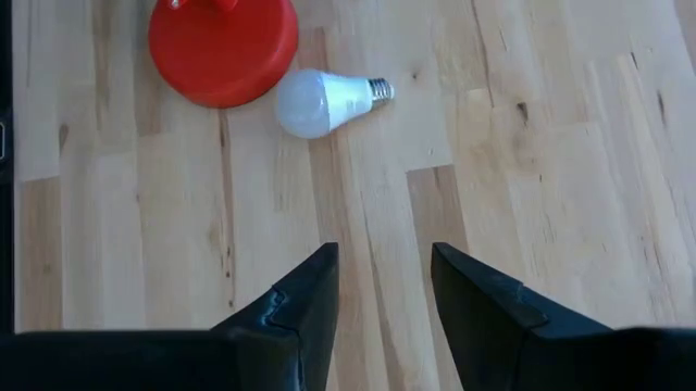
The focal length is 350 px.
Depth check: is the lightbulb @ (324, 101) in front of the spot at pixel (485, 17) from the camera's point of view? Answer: yep
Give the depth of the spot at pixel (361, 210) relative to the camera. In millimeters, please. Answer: approx. 324 mm
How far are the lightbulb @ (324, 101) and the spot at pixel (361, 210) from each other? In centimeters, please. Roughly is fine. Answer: approx. 10 cm
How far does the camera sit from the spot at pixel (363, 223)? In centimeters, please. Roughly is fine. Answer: approx. 32 cm
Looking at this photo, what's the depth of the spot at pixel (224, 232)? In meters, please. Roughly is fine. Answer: approx. 0.34 m
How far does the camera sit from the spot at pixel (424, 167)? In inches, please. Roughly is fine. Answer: approx. 13 in
